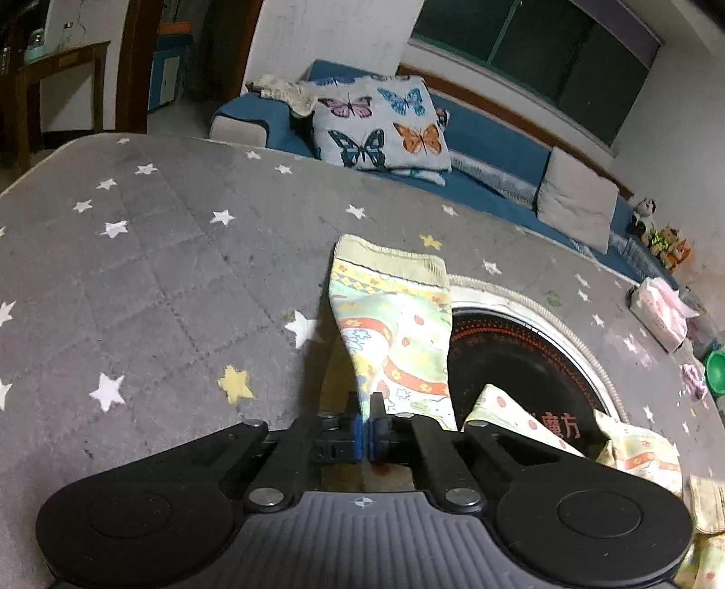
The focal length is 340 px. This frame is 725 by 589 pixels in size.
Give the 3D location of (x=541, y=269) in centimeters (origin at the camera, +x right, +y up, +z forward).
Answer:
(23.3, 6.4, 39.7)

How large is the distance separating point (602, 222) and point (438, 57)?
58.19 inches

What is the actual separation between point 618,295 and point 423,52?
6.708 feet

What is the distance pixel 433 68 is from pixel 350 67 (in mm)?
766

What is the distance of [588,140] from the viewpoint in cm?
201.1

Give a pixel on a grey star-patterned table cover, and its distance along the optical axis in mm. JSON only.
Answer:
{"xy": [159, 281], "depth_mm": 199}

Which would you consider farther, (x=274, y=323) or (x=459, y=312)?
(x=459, y=312)

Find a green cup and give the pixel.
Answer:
[716,367]

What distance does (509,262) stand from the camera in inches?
14.73

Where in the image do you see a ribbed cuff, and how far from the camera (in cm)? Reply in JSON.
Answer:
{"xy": [390, 258], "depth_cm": 28.3}

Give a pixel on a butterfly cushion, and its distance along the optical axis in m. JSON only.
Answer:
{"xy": [381, 123], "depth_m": 1.189}

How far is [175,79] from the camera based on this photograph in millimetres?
2066

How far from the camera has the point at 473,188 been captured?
150.2cm

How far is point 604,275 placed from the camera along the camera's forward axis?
0.49 m

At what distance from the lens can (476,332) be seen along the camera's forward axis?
0.886 feet

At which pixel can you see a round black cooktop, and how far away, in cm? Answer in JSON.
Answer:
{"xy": [521, 354], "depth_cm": 26.9}

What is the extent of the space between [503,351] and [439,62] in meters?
2.24

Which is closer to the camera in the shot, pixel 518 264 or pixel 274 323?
pixel 274 323

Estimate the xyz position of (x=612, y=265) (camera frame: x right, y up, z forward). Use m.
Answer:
(1.481, 0.317, 1.596)

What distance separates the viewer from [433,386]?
7.77 inches

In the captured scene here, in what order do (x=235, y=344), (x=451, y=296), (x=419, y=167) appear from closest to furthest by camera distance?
(x=235, y=344)
(x=451, y=296)
(x=419, y=167)

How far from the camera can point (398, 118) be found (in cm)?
121.1
